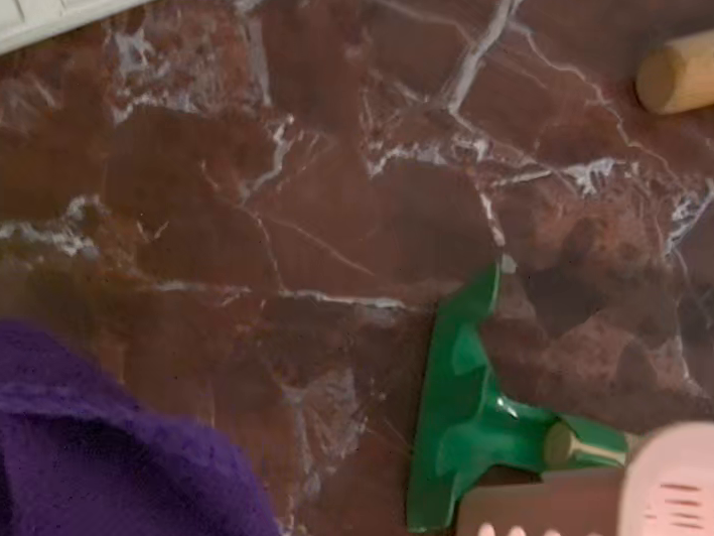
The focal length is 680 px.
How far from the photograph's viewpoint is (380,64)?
10.24 inches

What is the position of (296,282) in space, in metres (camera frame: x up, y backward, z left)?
(-0.005, -0.227, 0.022)

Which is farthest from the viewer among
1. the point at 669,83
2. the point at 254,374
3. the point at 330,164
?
the point at 669,83

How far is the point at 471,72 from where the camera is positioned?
0.272 m

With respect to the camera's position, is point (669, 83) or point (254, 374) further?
point (669, 83)

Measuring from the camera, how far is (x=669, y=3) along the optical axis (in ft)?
1.016

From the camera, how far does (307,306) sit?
0.227m

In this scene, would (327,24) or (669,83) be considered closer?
(327,24)

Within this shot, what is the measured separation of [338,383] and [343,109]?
90mm

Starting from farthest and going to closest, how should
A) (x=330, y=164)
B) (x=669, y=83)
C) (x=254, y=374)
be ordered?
(x=669, y=83), (x=330, y=164), (x=254, y=374)

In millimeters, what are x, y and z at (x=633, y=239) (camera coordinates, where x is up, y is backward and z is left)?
(7, -277, -90)

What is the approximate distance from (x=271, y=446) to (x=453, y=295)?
0.249 ft

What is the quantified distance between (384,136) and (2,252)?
0.446 feet

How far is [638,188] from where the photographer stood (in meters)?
0.283

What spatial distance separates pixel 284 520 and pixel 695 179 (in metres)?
0.190

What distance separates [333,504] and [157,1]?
17.0cm

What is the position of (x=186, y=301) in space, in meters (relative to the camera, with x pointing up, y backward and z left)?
(-0.010, -0.212, 0.055)

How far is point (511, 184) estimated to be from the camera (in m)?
0.265

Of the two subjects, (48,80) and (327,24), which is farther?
(327,24)

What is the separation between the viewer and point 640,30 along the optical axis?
0.302 metres

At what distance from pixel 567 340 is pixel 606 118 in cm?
8.0

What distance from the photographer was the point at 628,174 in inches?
11.14

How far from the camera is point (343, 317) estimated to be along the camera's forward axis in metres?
0.230
